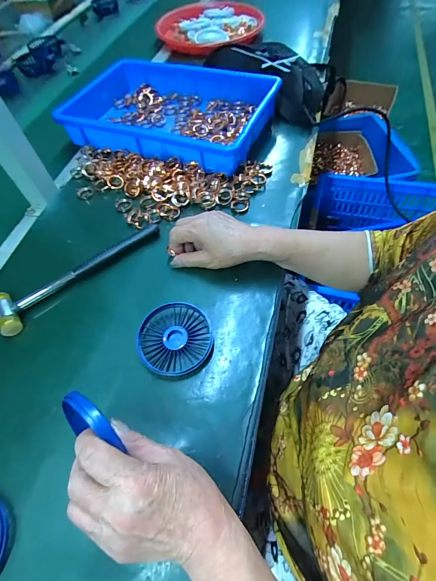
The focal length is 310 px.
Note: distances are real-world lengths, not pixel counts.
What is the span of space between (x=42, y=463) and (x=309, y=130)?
2.157 feet

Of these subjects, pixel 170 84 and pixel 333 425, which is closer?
pixel 333 425

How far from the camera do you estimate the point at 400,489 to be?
181 mm

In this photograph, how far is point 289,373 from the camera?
59.3cm

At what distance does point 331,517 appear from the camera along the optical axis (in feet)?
0.718

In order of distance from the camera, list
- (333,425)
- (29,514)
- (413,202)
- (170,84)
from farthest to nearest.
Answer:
(413,202), (170,84), (29,514), (333,425)

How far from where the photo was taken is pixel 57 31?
0.833m

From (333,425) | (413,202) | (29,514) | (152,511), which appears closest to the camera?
(152,511)

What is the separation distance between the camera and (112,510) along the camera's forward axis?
20.8 cm

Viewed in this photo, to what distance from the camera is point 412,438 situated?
186 mm

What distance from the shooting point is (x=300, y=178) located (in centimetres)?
52.9

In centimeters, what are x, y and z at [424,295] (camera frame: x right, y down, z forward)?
(15.6, 0.4, 23.8)

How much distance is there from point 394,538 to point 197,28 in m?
1.063

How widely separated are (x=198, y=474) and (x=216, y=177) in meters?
0.425

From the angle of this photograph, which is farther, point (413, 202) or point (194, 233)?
point (413, 202)

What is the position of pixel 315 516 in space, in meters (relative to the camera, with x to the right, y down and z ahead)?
(0.074, 0.170, 0.237)

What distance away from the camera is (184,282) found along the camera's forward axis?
1.408ft

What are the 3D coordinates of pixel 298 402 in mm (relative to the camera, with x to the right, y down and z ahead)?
(86, 119, 336)

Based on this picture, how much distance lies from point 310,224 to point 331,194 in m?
0.225

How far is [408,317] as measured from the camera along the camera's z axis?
0.776ft

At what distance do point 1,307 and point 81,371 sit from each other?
14.1 centimetres

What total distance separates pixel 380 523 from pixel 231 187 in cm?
44.5

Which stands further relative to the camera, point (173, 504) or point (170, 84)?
point (170, 84)
